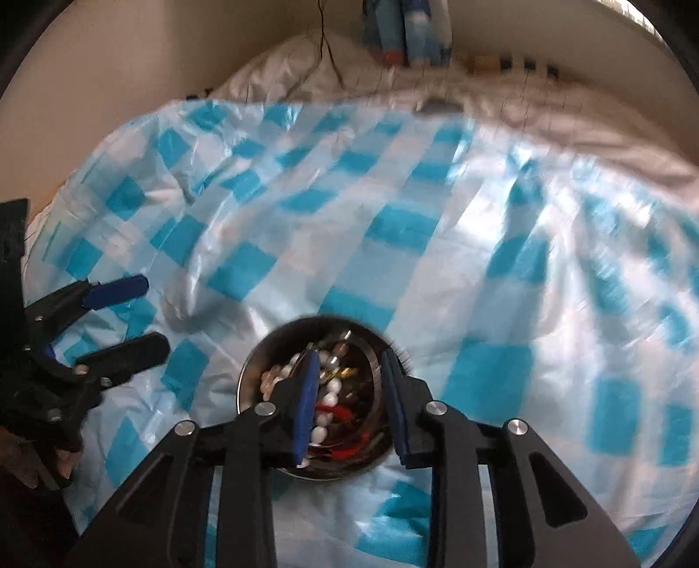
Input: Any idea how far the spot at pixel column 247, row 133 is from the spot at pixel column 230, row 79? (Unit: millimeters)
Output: They're about 281 mm apart.
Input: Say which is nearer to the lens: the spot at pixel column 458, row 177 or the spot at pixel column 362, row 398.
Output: The spot at pixel column 362, row 398 is closer to the camera.
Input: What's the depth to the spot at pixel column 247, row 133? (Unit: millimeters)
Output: Depth: 411 mm.
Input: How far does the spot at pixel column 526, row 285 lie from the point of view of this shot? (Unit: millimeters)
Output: Maybe 181 mm.
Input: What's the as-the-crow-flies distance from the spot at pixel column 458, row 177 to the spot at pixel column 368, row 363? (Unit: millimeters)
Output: The distance is about 254 mm.
